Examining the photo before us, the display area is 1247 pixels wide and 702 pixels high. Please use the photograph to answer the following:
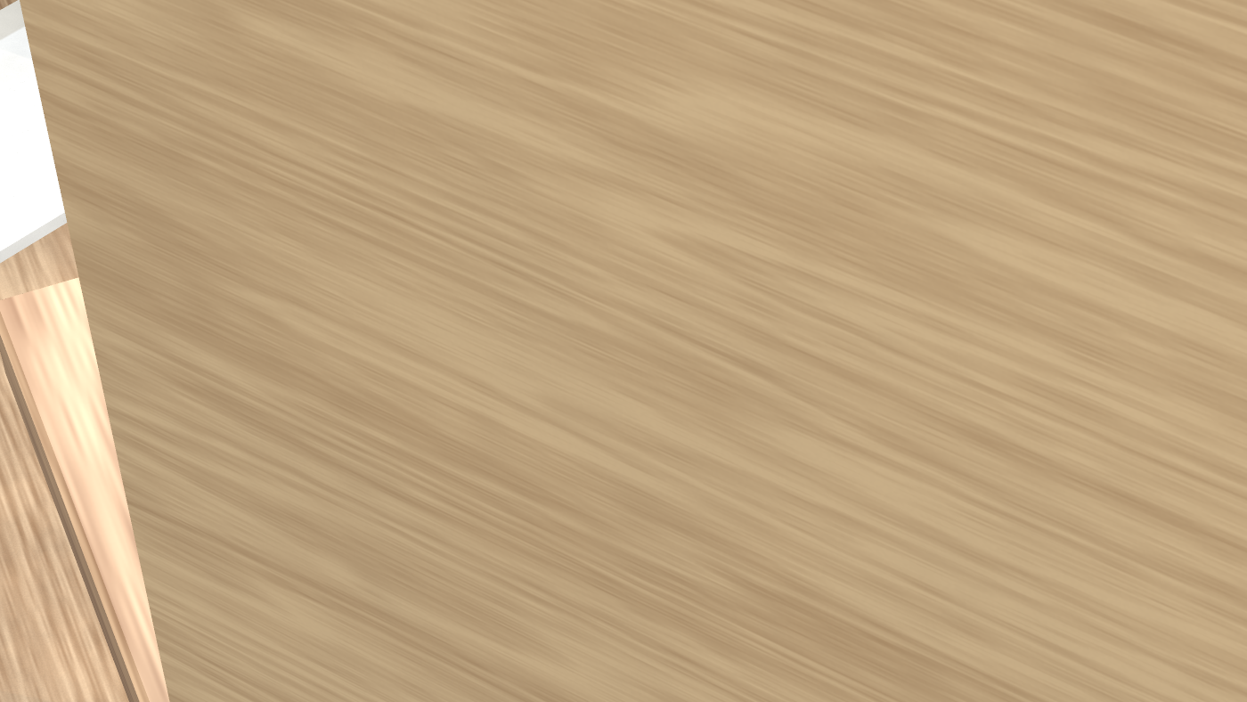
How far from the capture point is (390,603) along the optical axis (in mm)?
604

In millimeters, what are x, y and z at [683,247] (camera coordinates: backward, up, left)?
(-485, 16, -9)

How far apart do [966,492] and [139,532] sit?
0.223m

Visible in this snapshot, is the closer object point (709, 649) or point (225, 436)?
point (709, 649)

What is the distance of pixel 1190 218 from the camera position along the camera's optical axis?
1.378 ft

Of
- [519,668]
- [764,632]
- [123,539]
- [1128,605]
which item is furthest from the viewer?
[123,539]

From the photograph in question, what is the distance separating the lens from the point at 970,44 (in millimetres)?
423

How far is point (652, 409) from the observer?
0.516 m

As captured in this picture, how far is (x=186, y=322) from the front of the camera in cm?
58.2

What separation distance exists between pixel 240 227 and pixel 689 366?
9.6 cm

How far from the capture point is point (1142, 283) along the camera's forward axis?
17.04 inches

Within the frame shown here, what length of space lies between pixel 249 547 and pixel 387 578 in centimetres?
3.7

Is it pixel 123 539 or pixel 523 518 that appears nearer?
pixel 523 518

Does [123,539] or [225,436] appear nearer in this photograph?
[225,436]

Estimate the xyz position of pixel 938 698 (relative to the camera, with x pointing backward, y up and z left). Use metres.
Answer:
(-0.521, -0.058, -0.053)

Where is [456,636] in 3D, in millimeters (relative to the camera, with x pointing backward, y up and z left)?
(-597, -55, 32)

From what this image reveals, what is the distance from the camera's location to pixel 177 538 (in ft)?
2.087

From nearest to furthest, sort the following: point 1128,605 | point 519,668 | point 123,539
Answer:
point 1128,605 < point 519,668 < point 123,539

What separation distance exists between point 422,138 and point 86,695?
1093mm

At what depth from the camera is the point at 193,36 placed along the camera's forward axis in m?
0.525

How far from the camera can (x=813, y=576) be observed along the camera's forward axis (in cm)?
51.9

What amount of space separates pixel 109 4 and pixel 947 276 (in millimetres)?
163

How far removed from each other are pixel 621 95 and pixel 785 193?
0.097 ft
